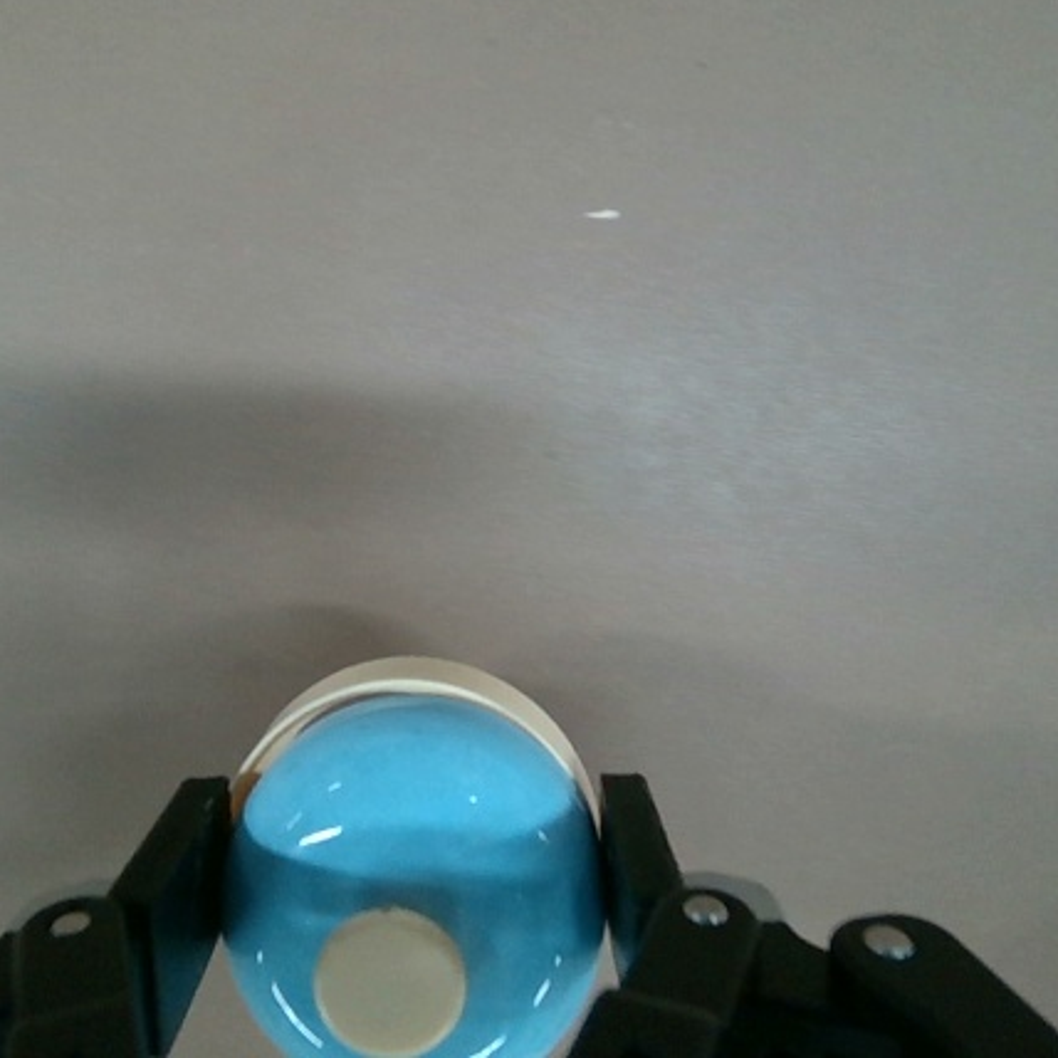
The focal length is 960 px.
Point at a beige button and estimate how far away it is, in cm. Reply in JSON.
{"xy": [389, 970], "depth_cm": 12.2}
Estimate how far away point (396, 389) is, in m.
0.217
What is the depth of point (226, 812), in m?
0.149
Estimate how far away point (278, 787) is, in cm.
13.8
